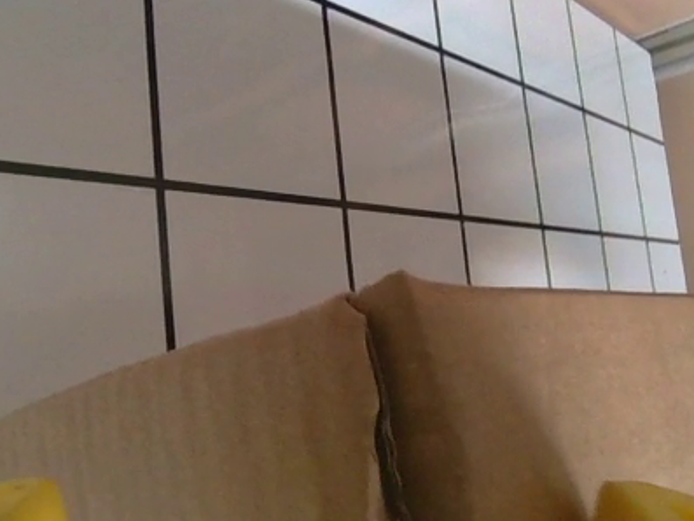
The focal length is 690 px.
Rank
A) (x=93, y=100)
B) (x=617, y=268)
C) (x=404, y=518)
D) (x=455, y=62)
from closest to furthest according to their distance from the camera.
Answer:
(x=404, y=518) → (x=93, y=100) → (x=455, y=62) → (x=617, y=268)

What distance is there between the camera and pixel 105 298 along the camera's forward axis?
0.226 metres

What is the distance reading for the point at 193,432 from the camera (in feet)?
0.345

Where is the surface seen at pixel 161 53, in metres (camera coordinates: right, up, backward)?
(-0.070, 0.078, -0.258)

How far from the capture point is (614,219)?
57.2 cm

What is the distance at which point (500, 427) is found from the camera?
3.60 inches

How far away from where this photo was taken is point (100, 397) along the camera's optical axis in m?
0.124

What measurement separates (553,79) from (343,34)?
24.1 centimetres

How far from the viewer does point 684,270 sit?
0.741 m

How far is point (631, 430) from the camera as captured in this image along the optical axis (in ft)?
0.396

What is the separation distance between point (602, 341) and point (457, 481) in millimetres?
55

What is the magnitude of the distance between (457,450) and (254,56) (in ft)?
0.798

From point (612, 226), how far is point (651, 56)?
0.287m

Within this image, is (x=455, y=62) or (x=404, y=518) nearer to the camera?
(x=404, y=518)

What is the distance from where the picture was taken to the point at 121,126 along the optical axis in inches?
9.45

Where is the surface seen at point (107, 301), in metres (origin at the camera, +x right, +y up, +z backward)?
(-0.079, -0.014, -0.226)

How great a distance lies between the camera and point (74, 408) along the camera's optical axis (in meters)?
0.130

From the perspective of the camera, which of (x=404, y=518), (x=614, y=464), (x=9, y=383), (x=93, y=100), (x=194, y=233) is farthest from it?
(x=194, y=233)

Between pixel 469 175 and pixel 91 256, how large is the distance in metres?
0.248

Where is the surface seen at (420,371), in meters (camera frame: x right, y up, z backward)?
(0.009, -0.014, -0.085)

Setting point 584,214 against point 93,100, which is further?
point 584,214

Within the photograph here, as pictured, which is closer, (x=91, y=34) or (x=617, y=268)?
(x=91, y=34)

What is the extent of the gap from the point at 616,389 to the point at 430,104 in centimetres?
29.1
